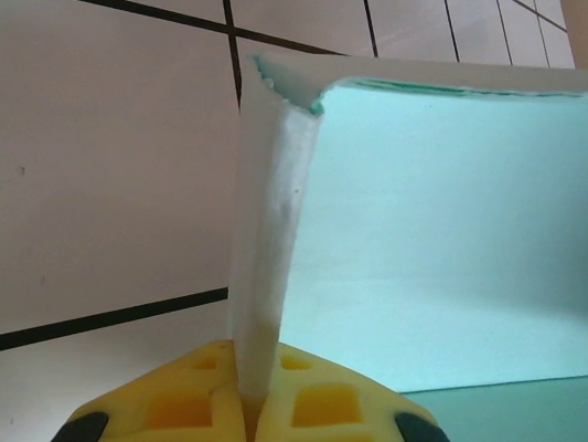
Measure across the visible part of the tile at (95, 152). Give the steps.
Real size ≈ 9.5 cm
Opposite edges: (83, 4), (108, 310)
Size in the image = √((108 - 83)² + (310 - 4)²) = 307 px
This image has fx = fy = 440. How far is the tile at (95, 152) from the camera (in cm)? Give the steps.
Depth = focal length · real size / size in the image = 440 · 9.5 / 307 = 13.6 cm
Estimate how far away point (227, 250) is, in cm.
15.5
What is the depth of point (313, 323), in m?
0.117
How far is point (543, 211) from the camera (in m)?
0.110
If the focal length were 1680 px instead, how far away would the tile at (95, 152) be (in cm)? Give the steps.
Depth = focal length · real size / size in the image = 1680 · 9.5 / 307 = 52.0 cm
